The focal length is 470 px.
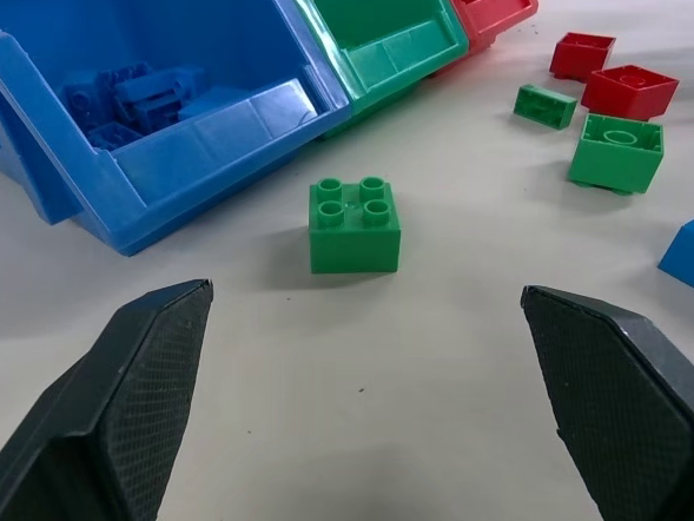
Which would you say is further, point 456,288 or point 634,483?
point 456,288

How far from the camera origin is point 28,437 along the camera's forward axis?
0.054 metres

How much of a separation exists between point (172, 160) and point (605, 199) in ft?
0.591

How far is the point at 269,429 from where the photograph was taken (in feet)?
0.398

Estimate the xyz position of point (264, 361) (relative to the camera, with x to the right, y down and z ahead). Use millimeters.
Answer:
(-25, 31, 140)

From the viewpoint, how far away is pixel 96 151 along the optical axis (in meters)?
0.146

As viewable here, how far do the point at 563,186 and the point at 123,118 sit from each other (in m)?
0.223

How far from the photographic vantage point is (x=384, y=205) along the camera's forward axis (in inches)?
6.42

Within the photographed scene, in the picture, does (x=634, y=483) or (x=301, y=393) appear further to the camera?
(x=301, y=393)

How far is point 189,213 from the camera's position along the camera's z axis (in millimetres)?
189

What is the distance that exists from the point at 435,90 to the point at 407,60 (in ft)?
0.215

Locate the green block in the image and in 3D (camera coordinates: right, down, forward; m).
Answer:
(355, 223), at (0.003, -0.013, 0.162)

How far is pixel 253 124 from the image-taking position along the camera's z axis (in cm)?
17.5

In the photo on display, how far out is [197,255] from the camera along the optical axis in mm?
179

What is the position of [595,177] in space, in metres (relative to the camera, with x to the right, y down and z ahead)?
(0.110, -0.037, 0.207)

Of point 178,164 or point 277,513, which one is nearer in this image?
point 277,513

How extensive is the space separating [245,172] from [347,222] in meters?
0.043

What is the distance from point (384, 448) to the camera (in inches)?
4.60
